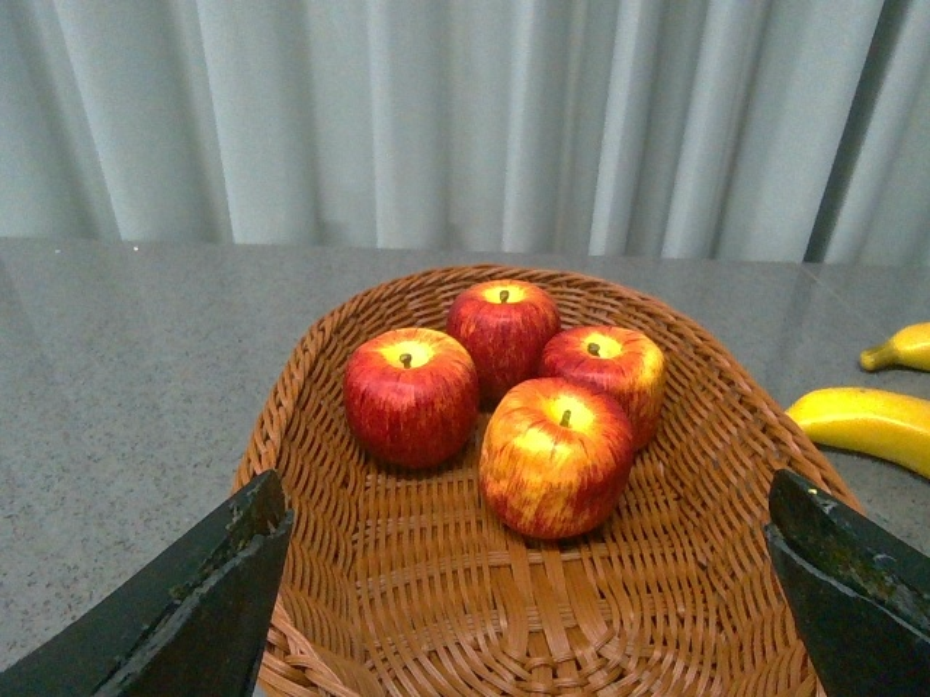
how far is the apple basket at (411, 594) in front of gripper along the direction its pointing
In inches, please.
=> The apple basket at (411, 594): 3.3 inches.
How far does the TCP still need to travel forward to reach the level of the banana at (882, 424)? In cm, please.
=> Around 19.1 centimeters to go.
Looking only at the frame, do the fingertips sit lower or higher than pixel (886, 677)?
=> In the frame, the fingertips appear higher than pixel (886, 677).
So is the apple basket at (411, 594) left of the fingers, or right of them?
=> It's left for the apple basket at (411, 594).
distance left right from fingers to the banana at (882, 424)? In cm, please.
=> Around 23.3 centimeters to the right.
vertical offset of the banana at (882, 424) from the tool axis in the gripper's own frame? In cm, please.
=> The gripper's vertical error to the banana at (882, 424), expressed in its own frame, is 13.1 centimeters down.
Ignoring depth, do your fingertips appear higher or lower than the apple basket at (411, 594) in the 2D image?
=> In the 2D image, the fingertips appear higher than the apple basket at (411, 594).
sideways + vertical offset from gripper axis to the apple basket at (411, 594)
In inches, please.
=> It's 1.2 inches to the left and 5.5 inches down in the gripper's frame.
